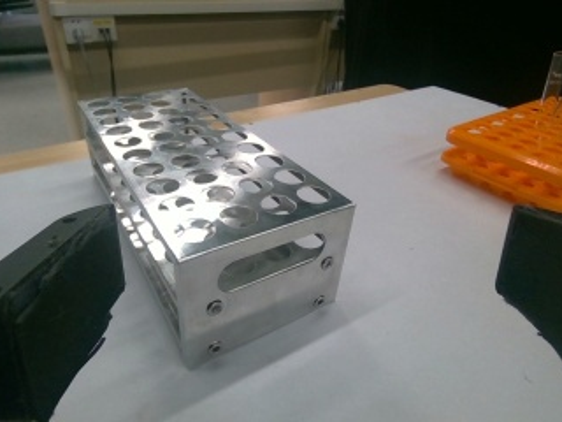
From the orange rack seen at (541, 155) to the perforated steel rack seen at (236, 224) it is 30.8 centimetres.
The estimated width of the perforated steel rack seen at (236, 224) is 12.1 centimetres.
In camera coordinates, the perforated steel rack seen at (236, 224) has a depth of 18.7 centimetres.
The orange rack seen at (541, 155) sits 34.0 centimetres from the camera.
